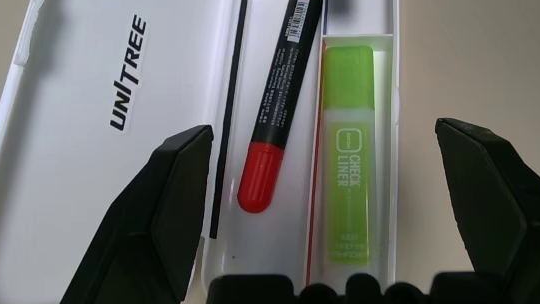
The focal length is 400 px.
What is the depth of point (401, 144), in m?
0.194
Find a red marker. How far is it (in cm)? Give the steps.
Position in the image: (296, 39)
Edge pixels: (264, 92), (296, 101)
Apparent size = √((296 − 264)² + (101 − 92)²) = 33 px
True size ≈ 1.7 cm
Distance = focal length × true size ÷ apparent size = 400 × 1.7 ÷ 33 = 20.6 cm
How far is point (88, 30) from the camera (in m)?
0.161
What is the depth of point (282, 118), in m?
0.195
